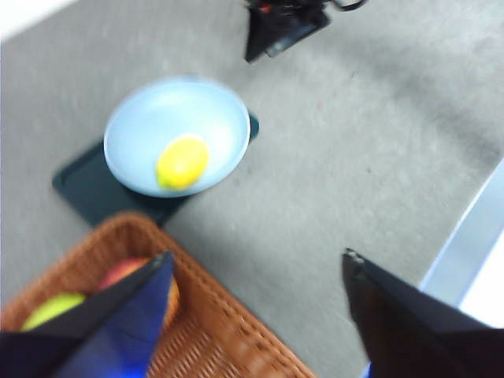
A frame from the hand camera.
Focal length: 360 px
* **in-plane offset from the gripper axis to the wicker basket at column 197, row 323:** 0.066 metres to the left; 0.200 metres down.
* **the lemon lateral side relative to the gripper:** Left.
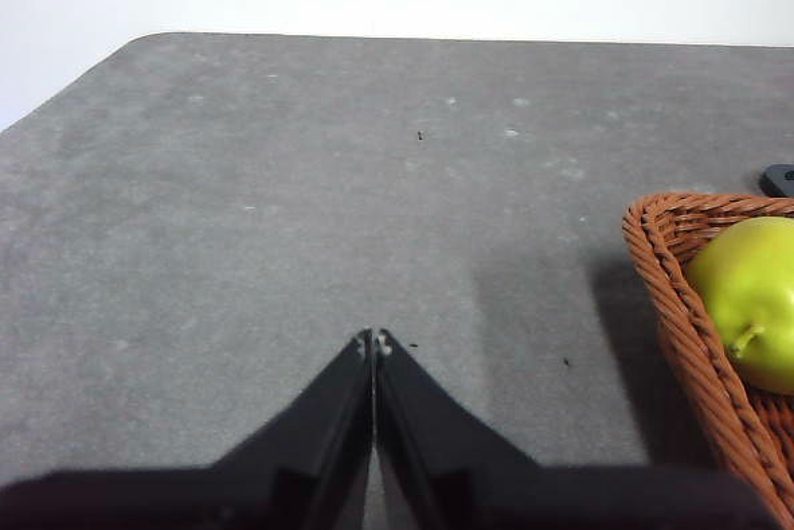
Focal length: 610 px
* **the green apple at column 753, row 300 lateral side relative to the gripper:** Right.
